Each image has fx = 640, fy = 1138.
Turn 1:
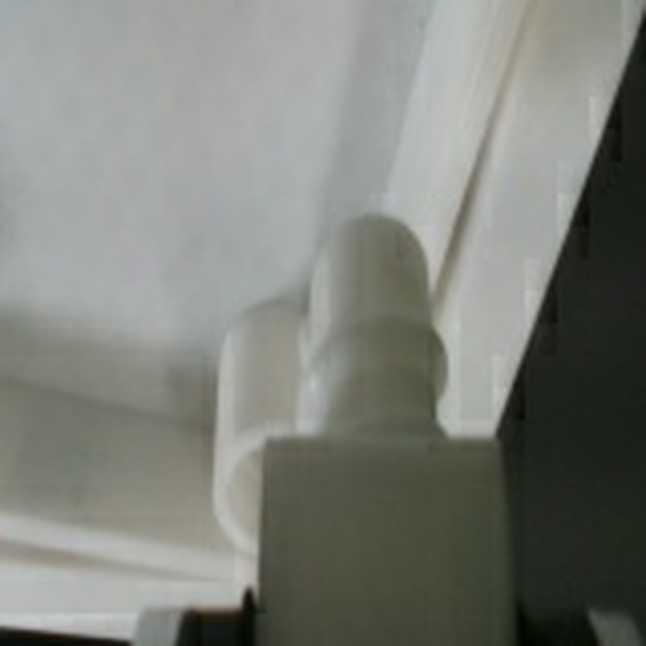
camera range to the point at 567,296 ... 19 cm
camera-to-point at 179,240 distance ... 17 cm
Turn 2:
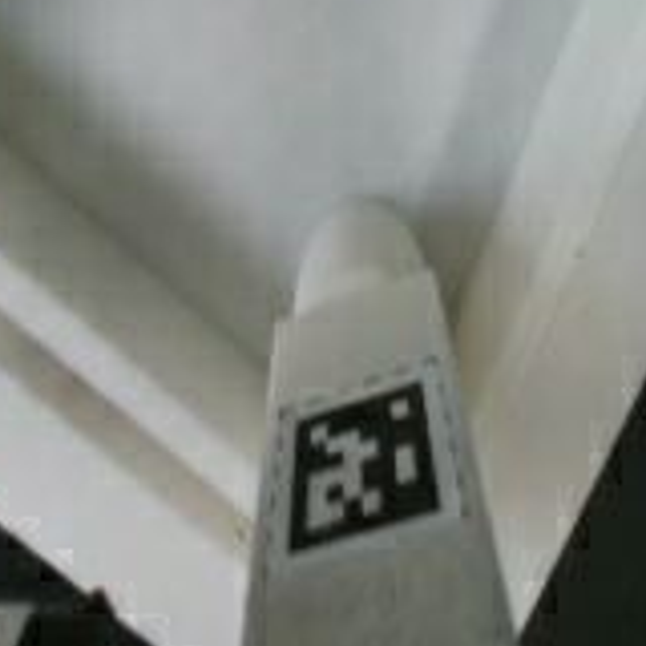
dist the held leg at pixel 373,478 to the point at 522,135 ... 8 cm
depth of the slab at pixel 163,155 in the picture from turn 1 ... 16 cm
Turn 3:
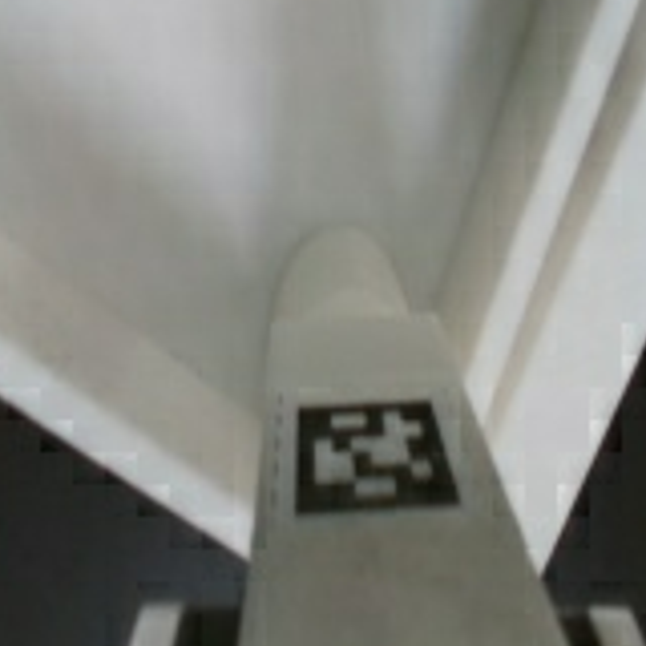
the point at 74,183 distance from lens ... 14 cm
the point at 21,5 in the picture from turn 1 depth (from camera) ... 14 cm
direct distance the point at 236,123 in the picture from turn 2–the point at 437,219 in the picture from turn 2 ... 5 cm
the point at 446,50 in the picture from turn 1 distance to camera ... 14 cm
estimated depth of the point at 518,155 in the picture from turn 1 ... 13 cm
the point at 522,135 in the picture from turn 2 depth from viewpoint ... 14 cm
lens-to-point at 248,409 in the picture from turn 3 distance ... 16 cm
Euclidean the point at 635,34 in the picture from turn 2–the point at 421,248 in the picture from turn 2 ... 5 cm
